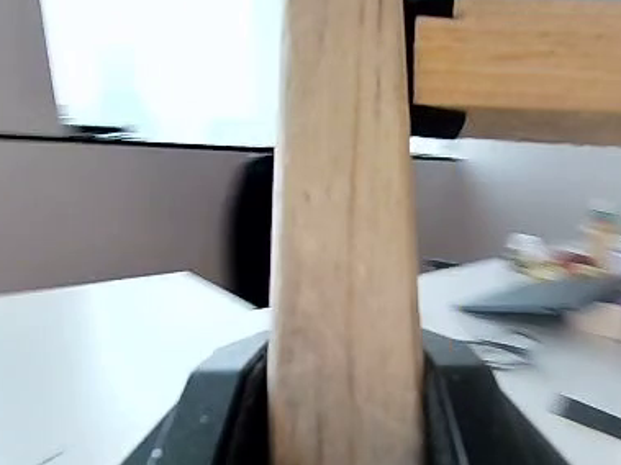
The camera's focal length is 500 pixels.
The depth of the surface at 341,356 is 72mm.
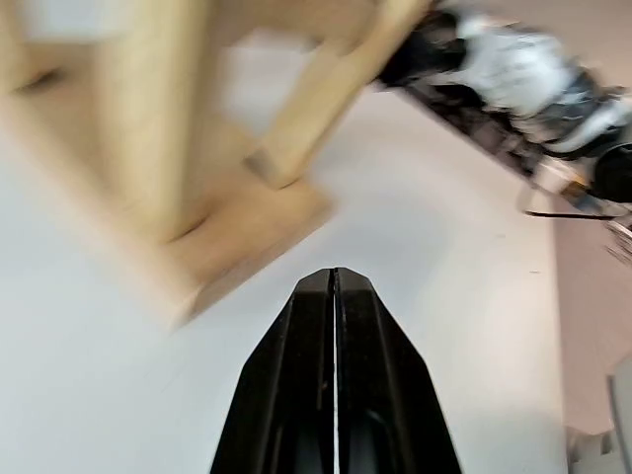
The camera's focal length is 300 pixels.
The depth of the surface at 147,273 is 152mm.
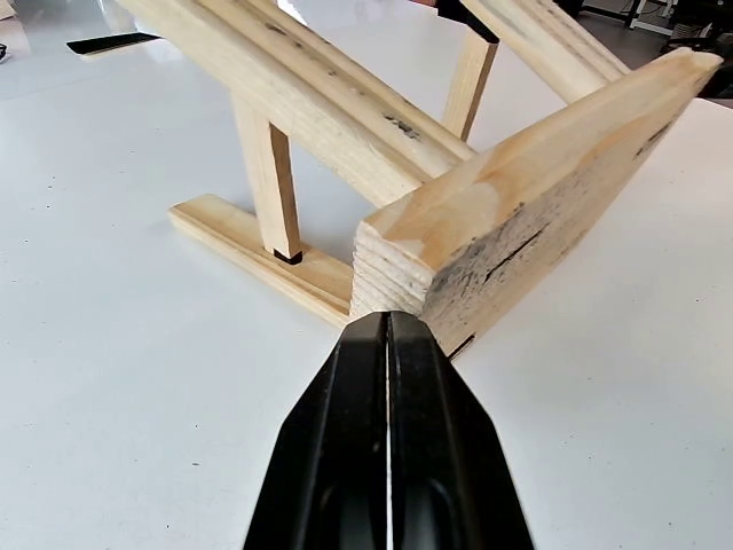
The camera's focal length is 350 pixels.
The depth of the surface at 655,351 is 229mm.
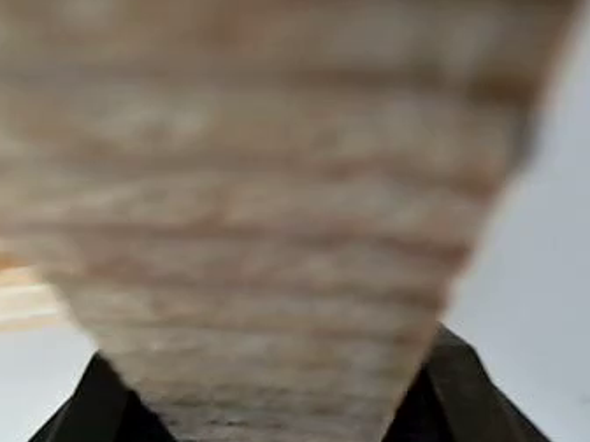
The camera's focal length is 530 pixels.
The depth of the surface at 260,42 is 31mm.
